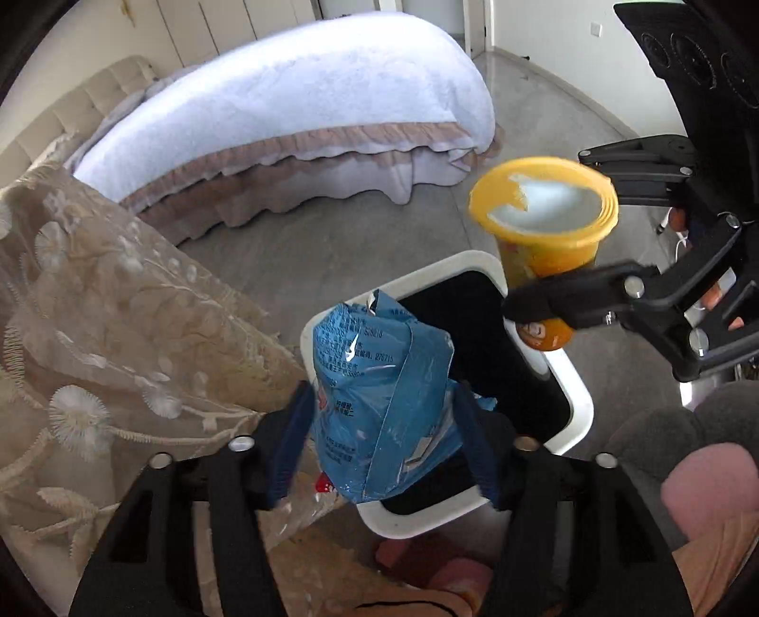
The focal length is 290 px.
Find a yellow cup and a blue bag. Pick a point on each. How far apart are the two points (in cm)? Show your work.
Yellow cup: pixel (549, 210), depth ~ 8.4 cm
Blue bag: pixel (383, 425), depth ~ 9.7 cm
Gap across the image ~ 9.4 cm
Depth gap = 9.7 - 8.4 = 1.3 cm
Total distance = sqrt(gap across the image**2 + depth gap**2) = sqrt(9.4**2 + 1.3**2) = 9.5 cm
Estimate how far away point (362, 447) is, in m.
0.098
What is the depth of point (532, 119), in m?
0.971
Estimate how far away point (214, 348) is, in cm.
18.8
